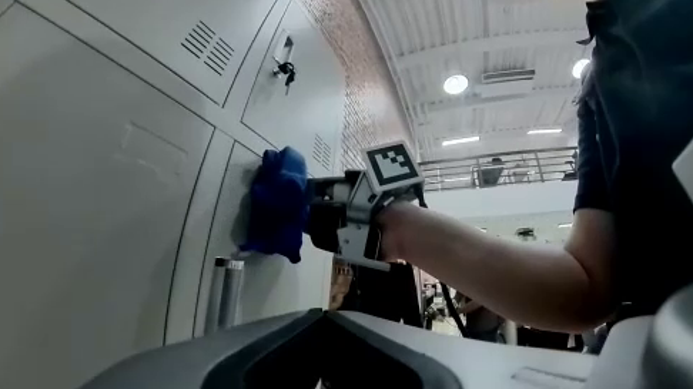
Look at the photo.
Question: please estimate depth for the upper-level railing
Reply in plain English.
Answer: That's 14 feet.

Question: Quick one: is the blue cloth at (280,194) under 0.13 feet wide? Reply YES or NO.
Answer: NO

